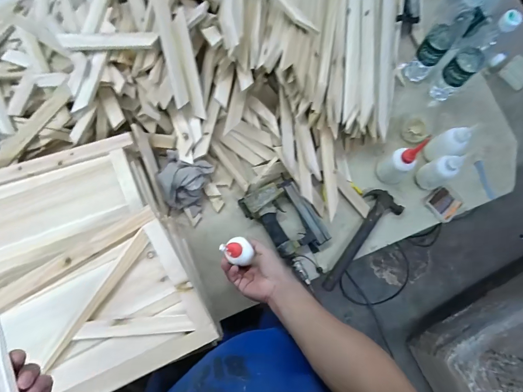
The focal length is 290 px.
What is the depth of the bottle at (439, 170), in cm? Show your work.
Opposite edges: (415, 182), (465, 158)
Physical span ≈ 12.8 cm
Apparent span = √((465 - 415)² + (182 - 158)²) = 55 px
Distance from the camera = focal length · physical span / apparent span = 290 · 12.8 / 55 = 67.5 cm
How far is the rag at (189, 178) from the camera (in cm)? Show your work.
Opposite edges: (196, 160), (179, 211)
Physical span ≈ 12.2 cm
Apparent span = √((196 - 179)² + (211 - 160)²) = 54 px
Distance from the camera = focal length · physical span / apparent span = 290 · 12.2 / 54 = 65.5 cm
